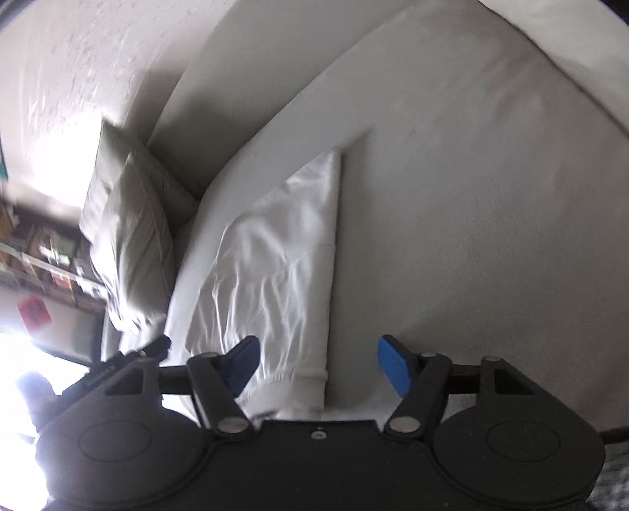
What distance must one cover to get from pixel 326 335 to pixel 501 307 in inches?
4.81

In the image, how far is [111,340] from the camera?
129.5 cm

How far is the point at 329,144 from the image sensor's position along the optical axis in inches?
13.39

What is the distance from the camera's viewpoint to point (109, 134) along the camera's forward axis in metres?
0.709

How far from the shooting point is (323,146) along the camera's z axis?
1.147 feet

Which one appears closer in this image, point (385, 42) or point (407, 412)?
point (407, 412)

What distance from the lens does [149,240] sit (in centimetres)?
73.9

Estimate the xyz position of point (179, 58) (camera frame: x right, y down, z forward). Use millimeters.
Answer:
(-404, -613, 612)

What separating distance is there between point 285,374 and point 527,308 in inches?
6.95

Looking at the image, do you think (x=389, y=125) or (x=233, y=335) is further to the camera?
(x=233, y=335)

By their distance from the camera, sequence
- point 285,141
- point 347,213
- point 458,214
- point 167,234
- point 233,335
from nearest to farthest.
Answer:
point 458,214, point 347,213, point 233,335, point 285,141, point 167,234

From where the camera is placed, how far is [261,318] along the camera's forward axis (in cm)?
28.0

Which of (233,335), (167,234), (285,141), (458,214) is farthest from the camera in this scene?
(167,234)

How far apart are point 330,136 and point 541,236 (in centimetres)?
29.1

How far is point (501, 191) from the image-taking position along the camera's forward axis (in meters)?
0.142

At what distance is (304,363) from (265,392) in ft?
0.159

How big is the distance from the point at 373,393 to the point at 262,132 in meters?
0.549

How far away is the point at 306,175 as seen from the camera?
34.6cm

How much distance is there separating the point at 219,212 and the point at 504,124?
21.58 inches

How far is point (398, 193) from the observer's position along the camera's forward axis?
21.1 centimetres

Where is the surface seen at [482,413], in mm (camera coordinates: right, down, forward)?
(39, 34, 56)

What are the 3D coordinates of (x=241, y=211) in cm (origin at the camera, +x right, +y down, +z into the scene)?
(-13.3, -10.1, 48.6)

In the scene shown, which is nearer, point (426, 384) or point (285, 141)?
point (426, 384)
